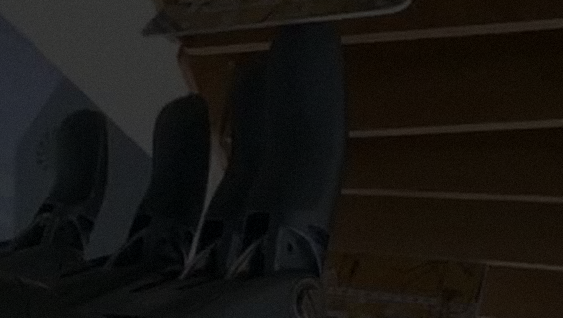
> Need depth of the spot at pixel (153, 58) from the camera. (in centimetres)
36.3 cm
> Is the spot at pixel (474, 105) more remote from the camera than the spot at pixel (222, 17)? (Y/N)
Y
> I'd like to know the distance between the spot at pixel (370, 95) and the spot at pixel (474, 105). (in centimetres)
2.8 cm
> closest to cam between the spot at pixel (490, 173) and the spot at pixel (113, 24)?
the spot at pixel (490, 173)
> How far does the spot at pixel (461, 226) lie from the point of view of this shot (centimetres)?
20.7 cm
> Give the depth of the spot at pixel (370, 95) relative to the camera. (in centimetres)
18.9 cm
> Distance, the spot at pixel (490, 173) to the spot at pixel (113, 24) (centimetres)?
20.9 cm
